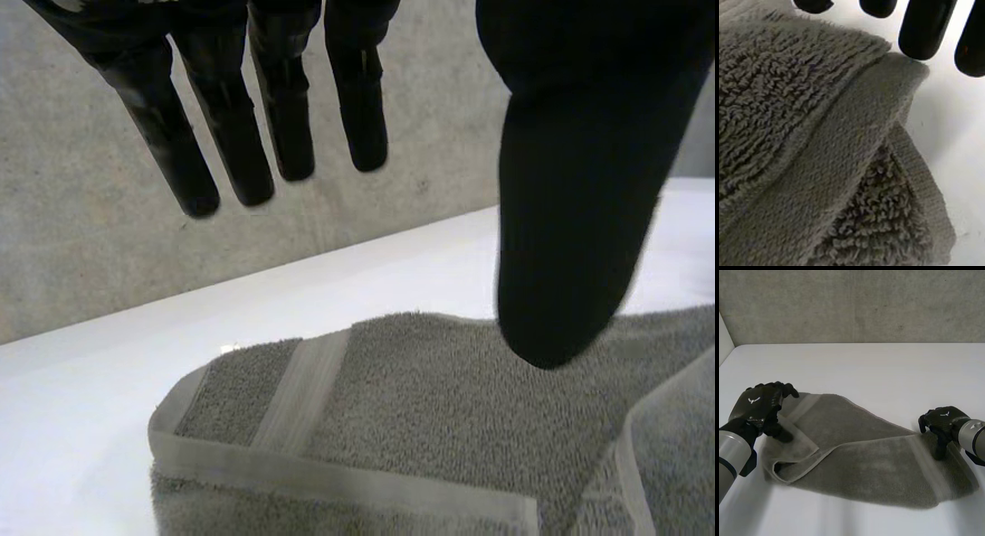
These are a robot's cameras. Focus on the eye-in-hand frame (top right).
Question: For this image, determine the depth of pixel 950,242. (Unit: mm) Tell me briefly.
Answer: I'd estimate 150 millimeters.

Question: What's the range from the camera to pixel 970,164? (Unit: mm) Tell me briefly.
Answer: Roughly 181 millimeters.

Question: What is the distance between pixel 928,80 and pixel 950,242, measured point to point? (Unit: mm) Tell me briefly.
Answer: Best guess: 79 millimeters.

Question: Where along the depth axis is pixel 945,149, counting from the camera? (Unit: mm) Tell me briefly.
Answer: Close to 181 millimeters.

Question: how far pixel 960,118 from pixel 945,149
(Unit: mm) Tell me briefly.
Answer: Around 22 millimeters, point to point.

